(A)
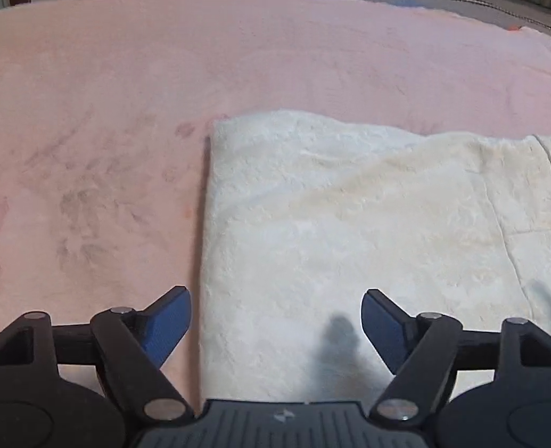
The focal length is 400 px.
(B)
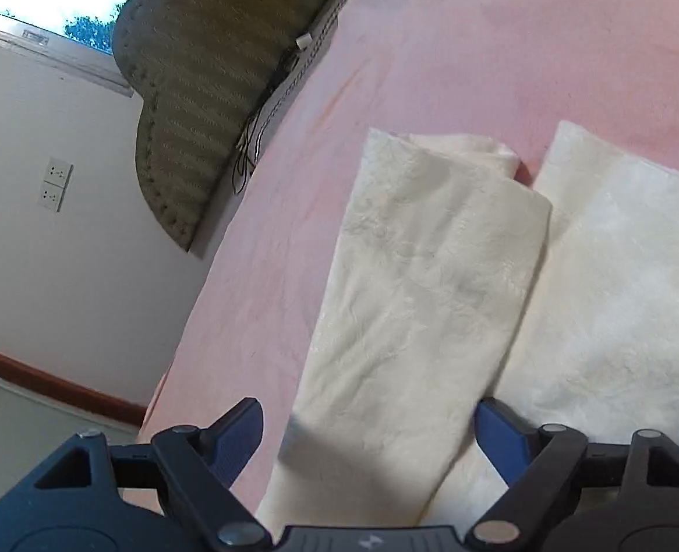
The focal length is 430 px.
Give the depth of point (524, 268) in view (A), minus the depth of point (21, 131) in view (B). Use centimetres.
-90.5 centimetres
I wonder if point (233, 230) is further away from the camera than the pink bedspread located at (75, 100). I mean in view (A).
no
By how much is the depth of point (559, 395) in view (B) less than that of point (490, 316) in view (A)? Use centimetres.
10.1 centimetres
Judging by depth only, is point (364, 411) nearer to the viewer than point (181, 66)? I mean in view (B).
yes
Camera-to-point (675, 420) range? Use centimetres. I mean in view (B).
7.6 centimetres
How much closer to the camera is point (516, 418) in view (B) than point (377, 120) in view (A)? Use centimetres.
24.9 centimetres
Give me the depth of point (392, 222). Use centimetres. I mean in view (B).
13.5 centimetres
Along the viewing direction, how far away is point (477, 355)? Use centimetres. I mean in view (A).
9.1 centimetres
